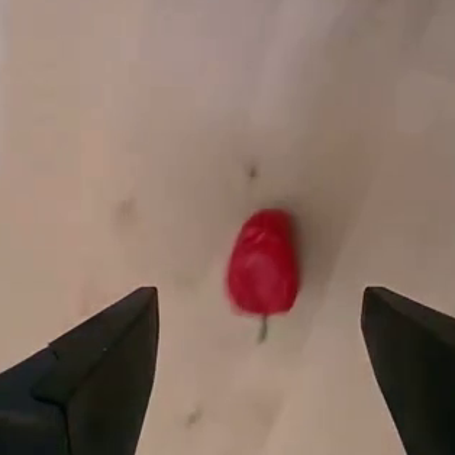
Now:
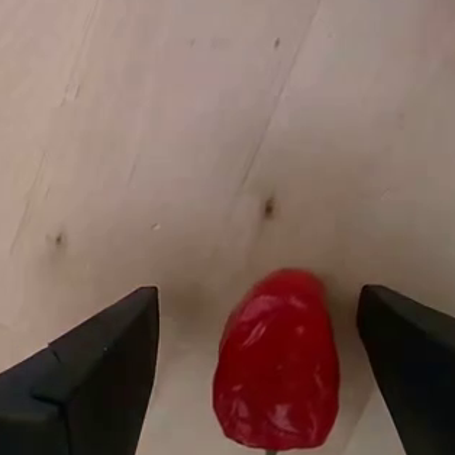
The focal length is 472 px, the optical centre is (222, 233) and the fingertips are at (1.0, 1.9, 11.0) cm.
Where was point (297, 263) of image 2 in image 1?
[274, 202]
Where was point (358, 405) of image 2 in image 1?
[326, 275]
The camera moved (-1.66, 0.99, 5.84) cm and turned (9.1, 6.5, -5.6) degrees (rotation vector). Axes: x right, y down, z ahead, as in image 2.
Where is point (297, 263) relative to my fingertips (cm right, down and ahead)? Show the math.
Same point in image 1: (274, 202)
Lens distortion: small
Corrected for the turn = (274, 202) rotated by (-9.1, -6.5, 5.6) degrees = (219, 280)
Parallax in x = 219 - 297 = -78 px
Pixels from centre = 219 - 222 = -3 px
Depth = (focal length × move right - pixels from centre × move ahead) / parallax = (472 × (-1.66) - (-3) × 5.84) / (-78) = (-783.52 - (-17.52)) / (-78) = -766 / (-78) = 9.8 cm
Right of the camera = (x - centre x) × depth / focal length = (297 - 222) × 9.8 / 472 = 1.6 cm
Down from the camera = (y - centre y) × depth / focal length = (263 - 233) × 9.8 / 472 = 0.6 cm
From the fingertips = (right, down, depth) - fingertips = (1.6, 0.6, 9.8) - (1.0, 1.9, 11.0) = (0.6, -1.3, -1.2) cm
Between the fingers? maybe
